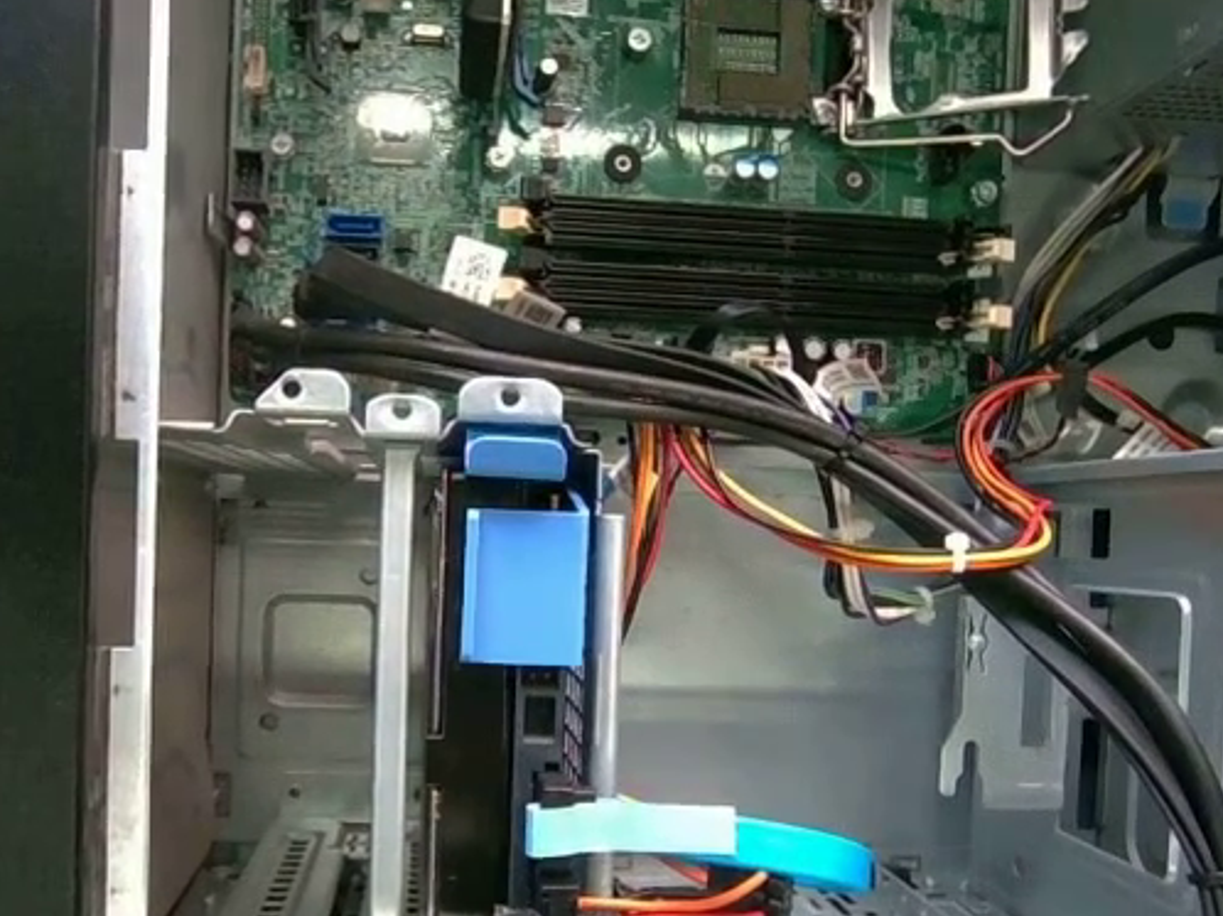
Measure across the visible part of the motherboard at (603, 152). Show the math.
Physical size: about 24.4 cm
Opposite edges: (233, 94), (998, 214)
Size in the image = sqrt((998 - 233)^2 + (214 - 94)^2) = 774 px
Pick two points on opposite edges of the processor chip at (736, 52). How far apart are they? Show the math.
Physical size: about 4.1 cm
Opposite edges: (682, 50), (810, 55)
Size in the image = sqrt((810 - 682)^2 + (55 - 50)^2) = 128 px
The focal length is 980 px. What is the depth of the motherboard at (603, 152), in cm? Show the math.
Depth = focal length * physical size / size in the image = 980 * 24.4 / 774 = 30.9 cm
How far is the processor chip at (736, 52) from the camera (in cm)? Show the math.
Depth = focal length * physical size / size in the image = 980 * 4.1 / 128 = 31.4 cm
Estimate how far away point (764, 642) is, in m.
0.330
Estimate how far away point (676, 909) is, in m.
0.171
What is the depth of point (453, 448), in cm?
16.9
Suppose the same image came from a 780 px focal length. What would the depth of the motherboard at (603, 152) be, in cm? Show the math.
Depth = focal length * physical size / size in the image = 780 * 24.4 / 774 = 24.6 cm
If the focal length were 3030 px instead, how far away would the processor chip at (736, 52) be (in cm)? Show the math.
Depth = focal length * physical size / size in the image = 3030 * 4.1 / 128 = 97.1 cm
